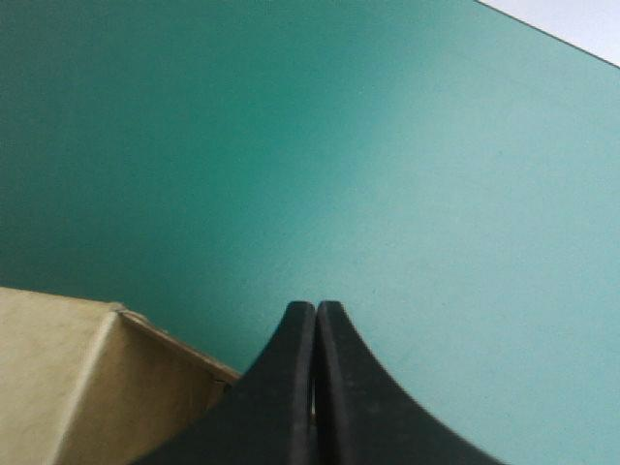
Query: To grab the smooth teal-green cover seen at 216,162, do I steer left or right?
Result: left
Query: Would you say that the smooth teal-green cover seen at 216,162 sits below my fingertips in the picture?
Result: no
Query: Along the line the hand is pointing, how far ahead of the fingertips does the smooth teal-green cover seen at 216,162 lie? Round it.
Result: 24 centimetres
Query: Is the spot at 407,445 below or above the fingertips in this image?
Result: below
